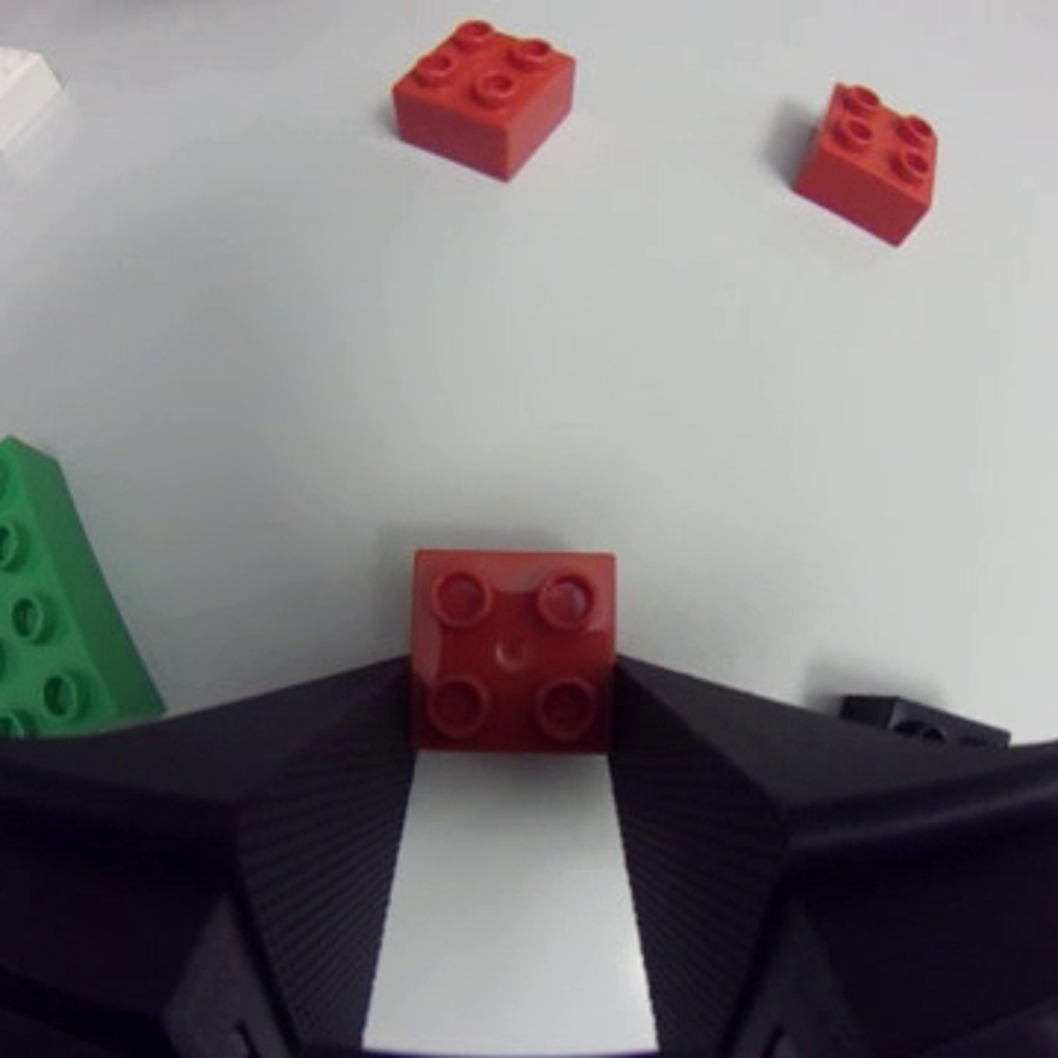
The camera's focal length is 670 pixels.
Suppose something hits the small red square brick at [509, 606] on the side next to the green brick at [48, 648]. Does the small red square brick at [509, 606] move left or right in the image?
Right
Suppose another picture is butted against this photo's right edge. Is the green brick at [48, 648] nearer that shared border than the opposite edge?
No
